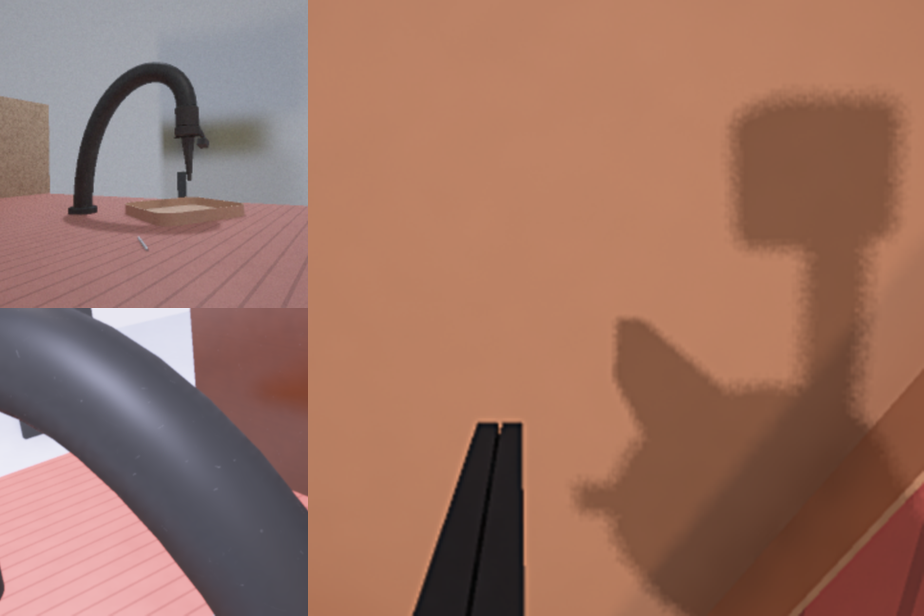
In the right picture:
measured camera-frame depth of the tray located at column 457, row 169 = 195 millimetres.
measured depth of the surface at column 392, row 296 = 209 millimetres.
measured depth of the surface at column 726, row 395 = 226 millimetres.
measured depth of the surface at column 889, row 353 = 222 millimetres.
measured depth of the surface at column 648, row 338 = 217 millimetres.
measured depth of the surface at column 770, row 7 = 181 millimetres.
